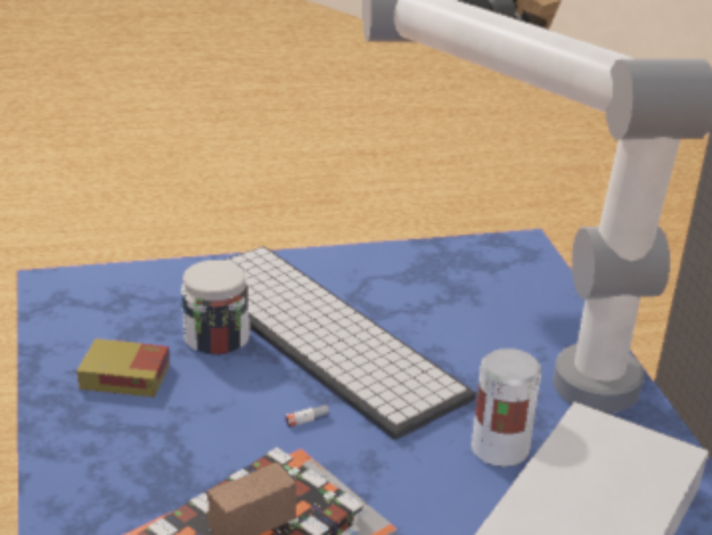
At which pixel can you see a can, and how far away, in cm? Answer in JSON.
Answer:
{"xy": [506, 406], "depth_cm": 123.8}

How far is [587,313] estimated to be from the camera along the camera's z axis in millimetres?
1350

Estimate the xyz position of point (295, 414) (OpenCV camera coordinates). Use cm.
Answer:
(-6.9, 16.9, 133.3)

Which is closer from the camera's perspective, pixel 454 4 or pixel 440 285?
pixel 454 4

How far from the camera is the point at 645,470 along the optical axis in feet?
3.951

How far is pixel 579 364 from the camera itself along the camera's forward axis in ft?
4.549

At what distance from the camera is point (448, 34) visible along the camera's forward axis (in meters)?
1.420

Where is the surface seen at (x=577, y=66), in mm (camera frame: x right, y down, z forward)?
(239, -216, 1252)

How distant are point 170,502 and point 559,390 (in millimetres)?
486

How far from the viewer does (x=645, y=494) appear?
3.844ft

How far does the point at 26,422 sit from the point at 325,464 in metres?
0.341

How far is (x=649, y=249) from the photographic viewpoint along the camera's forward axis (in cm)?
129.1

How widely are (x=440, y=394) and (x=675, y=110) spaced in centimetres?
43.4

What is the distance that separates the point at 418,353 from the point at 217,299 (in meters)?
0.256

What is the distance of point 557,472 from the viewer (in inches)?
47.15

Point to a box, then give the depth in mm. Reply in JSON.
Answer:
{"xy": [251, 506], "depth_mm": 1104}

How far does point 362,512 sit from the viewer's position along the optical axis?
1192 millimetres
